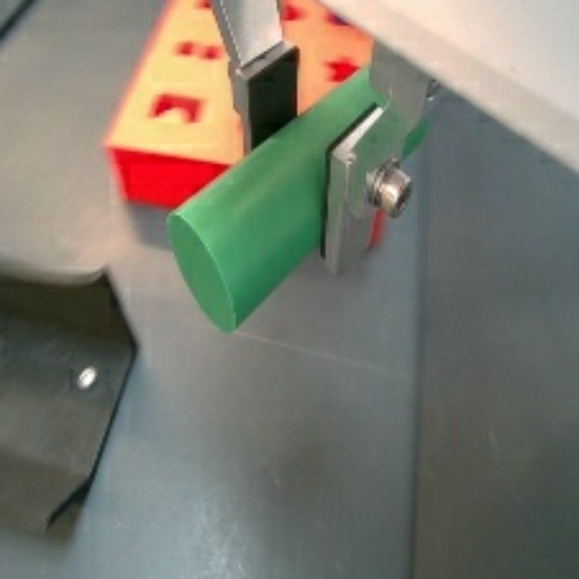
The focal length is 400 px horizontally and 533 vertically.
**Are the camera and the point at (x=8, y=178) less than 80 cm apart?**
yes

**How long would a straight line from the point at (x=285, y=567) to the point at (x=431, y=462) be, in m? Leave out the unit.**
0.10

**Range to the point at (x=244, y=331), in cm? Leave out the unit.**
31

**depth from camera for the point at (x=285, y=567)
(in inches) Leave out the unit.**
9

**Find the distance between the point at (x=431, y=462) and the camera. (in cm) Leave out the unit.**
26

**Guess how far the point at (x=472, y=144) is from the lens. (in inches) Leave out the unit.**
14

